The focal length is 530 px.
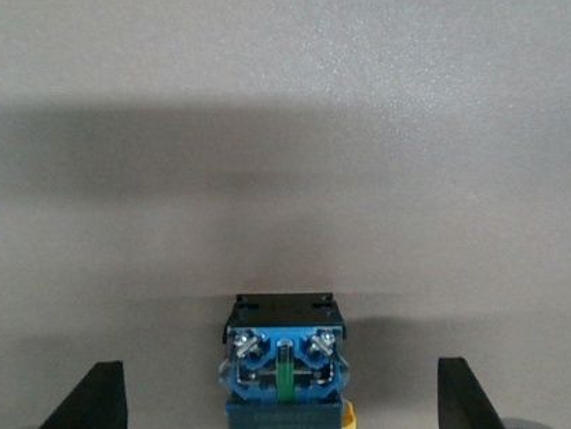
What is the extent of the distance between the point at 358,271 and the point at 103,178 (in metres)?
0.083

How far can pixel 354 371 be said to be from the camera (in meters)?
0.176

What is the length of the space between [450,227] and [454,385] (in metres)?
0.052

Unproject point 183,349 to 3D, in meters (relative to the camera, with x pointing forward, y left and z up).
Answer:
(0.173, 0.032, -0.042)

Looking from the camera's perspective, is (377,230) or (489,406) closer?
(489,406)

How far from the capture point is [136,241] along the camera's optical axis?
165mm

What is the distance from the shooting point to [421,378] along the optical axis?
0.176 meters

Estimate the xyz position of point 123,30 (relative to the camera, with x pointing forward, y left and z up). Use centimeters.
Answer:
(15.3, 4.7, 5.3)

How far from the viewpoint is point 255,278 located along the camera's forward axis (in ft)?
0.553

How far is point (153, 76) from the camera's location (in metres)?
0.155

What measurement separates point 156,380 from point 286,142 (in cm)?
8.6

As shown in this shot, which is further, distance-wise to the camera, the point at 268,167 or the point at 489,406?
the point at 268,167

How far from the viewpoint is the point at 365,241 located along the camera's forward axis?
167mm

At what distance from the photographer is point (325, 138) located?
0.525 ft

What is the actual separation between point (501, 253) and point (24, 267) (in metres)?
0.148

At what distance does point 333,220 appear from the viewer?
0.165 m

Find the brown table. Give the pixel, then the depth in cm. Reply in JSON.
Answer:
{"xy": [314, 48], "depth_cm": 15.5}

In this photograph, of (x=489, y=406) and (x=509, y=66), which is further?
(x=509, y=66)
